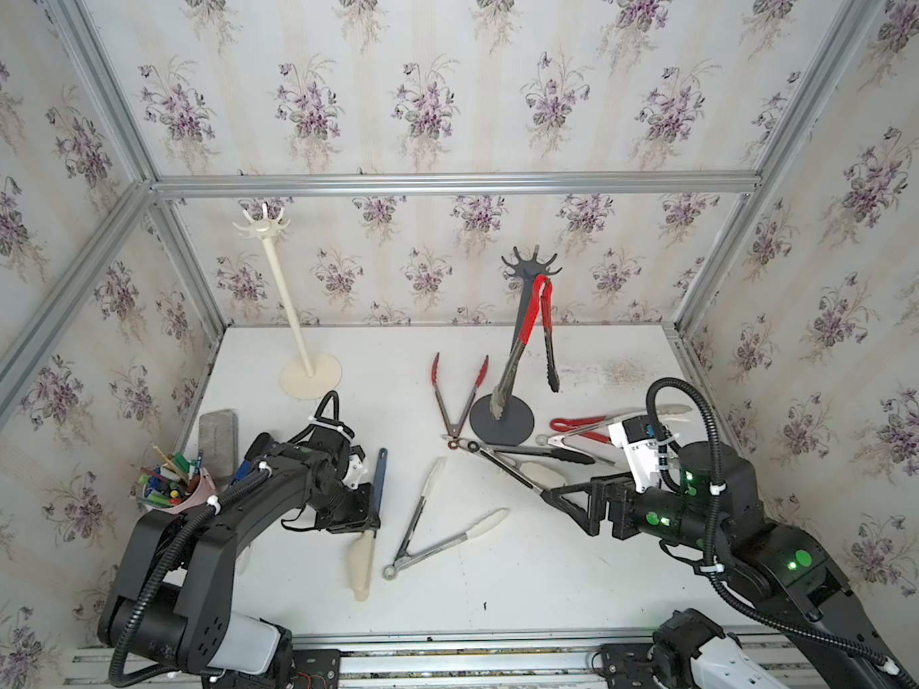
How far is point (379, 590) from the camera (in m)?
0.842
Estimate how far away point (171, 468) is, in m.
0.853
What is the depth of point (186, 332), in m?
1.134
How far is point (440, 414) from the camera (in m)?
1.063
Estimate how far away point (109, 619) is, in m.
0.432
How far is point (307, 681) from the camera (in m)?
0.736
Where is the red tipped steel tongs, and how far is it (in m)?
(453, 428), 1.025 m
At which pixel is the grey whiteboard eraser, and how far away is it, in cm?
(217, 431), 99.6 cm
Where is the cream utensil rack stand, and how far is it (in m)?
(306, 375), 1.121 m
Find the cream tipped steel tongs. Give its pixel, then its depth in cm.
(403, 558), 84.8 cm
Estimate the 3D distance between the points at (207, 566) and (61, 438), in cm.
50.6
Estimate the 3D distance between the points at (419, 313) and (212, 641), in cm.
90.1
